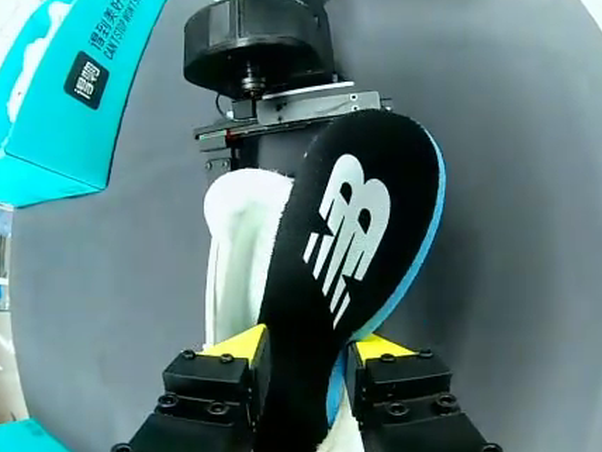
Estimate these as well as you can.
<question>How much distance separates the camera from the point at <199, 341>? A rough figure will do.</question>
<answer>about 23 centimetres</answer>
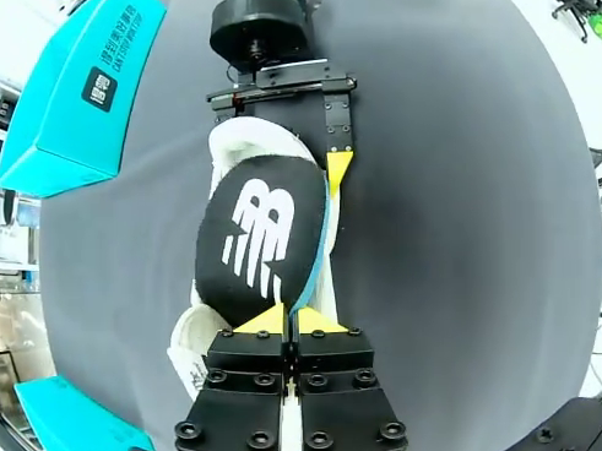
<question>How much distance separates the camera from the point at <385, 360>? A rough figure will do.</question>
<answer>about 21 centimetres</answer>
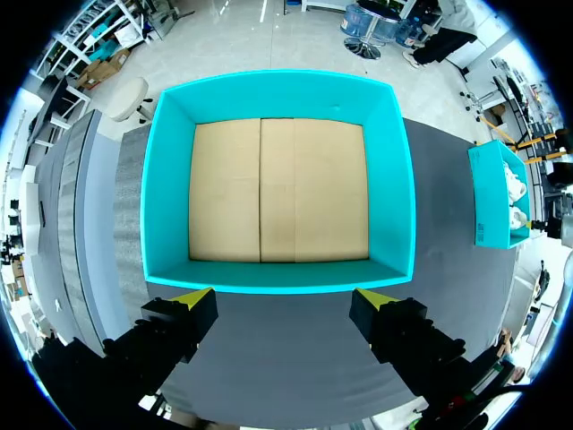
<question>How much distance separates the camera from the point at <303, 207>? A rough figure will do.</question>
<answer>about 34 centimetres</answer>
